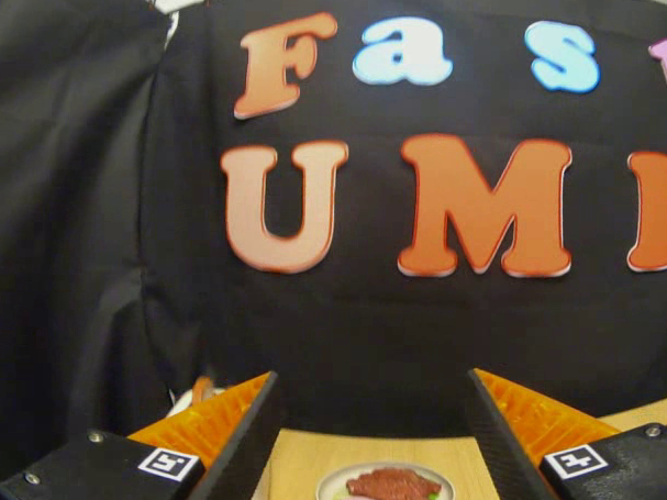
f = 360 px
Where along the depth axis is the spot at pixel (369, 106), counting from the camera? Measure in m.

0.719 m.

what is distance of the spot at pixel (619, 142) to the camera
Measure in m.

Maybe 0.569 m.

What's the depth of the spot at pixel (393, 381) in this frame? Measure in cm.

Roughly 70.7 cm from the viewpoint.

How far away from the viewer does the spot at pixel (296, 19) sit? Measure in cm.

Around 78.6 cm.

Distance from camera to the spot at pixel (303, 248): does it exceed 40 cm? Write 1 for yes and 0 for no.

1

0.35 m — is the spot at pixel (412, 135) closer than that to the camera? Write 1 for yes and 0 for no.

0

